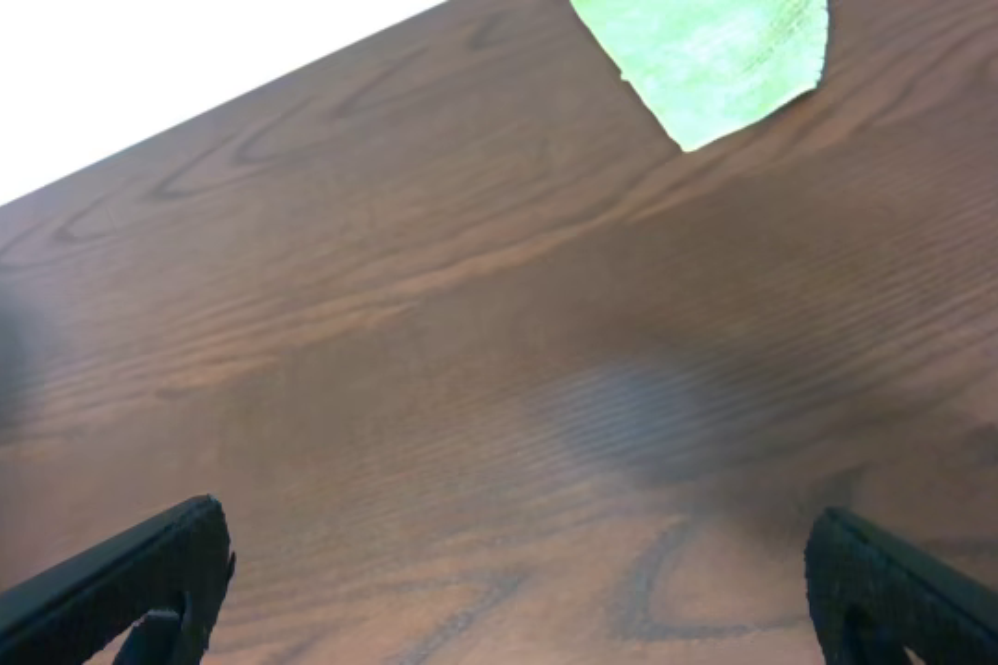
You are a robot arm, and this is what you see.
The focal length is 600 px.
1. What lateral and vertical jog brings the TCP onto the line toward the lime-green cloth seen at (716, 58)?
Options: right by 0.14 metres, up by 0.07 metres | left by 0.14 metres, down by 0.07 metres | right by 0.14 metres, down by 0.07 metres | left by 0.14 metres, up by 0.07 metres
right by 0.14 metres, up by 0.07 metres
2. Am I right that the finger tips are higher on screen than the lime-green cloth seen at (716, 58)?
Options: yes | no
no
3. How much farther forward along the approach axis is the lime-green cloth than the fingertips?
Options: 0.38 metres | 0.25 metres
0.38 metres
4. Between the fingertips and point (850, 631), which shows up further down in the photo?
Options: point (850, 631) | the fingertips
point (850, 631)
